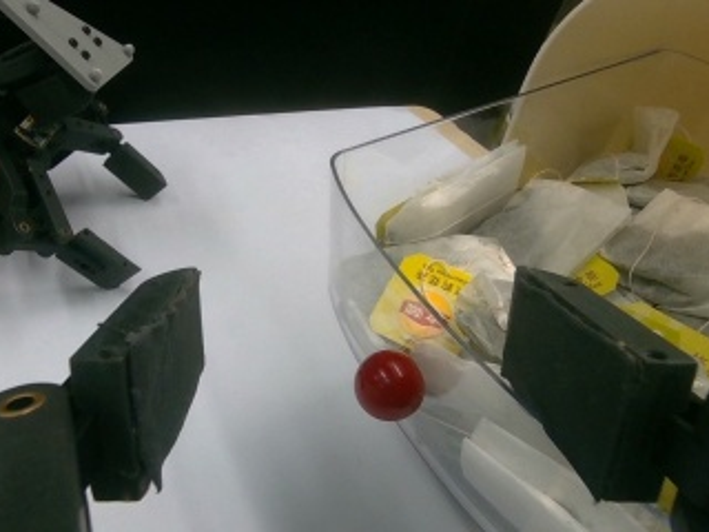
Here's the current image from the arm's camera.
> At what distance from the camera does the point at (699, 406) appear (inches)?
I'd say 2.8 inches.
> How much farther from the viewer is the point at (342, 63) than the point at (185, 54) (inches)?
Looks like 7.4 inches.
> How far off is the point at (255, 224) from whoever took this picture (inches)?
About 13.6 inches from the camera.
